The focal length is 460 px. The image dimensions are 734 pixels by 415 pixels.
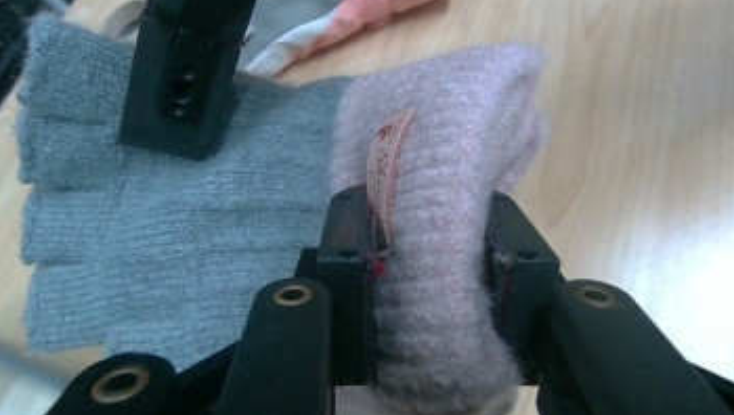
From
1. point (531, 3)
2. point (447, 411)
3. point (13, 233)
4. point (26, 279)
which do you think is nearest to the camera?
point (447, 411)

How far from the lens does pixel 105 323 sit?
0.13 m

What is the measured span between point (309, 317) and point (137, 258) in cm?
9.1

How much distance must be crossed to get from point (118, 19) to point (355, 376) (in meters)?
0.46

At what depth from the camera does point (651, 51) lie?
10.08 inches

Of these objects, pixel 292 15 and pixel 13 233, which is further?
pixel 13 233

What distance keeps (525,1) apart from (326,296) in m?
0.29

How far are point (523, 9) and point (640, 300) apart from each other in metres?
0.20

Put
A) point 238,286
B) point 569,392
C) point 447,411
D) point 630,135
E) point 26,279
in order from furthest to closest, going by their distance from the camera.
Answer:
1. point 26,279
2. point 630,135
3. point 238,286
4. point 447,411
5. point 569,392

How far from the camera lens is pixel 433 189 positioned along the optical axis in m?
0.09

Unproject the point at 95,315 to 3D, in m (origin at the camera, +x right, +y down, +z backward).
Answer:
(-0.078, 0.031, -0.131)

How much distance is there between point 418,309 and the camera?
0.275 feet

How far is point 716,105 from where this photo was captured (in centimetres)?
23.3

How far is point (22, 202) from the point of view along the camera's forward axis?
0.35 metres

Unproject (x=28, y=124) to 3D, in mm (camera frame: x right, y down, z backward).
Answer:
(-108, -27, -146)

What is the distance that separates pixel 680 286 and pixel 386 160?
7.02 inches

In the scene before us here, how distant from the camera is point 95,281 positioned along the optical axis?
13.6 centimetres

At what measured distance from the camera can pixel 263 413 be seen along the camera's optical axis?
50 mm

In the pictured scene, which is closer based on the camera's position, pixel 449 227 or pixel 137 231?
pixel 449 227

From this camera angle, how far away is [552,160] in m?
0.24

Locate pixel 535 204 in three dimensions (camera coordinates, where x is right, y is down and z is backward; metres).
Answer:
(0.089, -0.002, -0.237)

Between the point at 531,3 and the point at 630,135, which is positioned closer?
the point at 630,135
